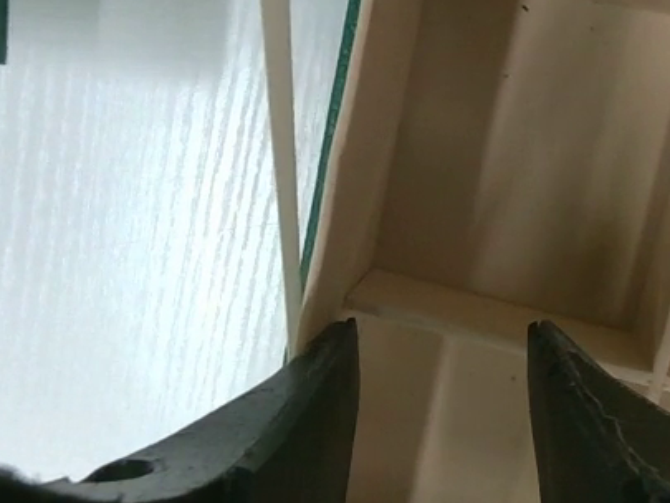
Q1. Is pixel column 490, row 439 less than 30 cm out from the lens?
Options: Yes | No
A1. Yes

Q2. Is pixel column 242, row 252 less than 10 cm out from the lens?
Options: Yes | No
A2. No

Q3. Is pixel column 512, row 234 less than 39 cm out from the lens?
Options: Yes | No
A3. Yes

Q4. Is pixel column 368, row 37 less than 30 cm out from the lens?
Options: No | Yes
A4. Yes

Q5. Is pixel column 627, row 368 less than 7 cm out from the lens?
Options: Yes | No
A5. No

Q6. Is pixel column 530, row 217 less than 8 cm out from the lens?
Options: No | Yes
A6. No

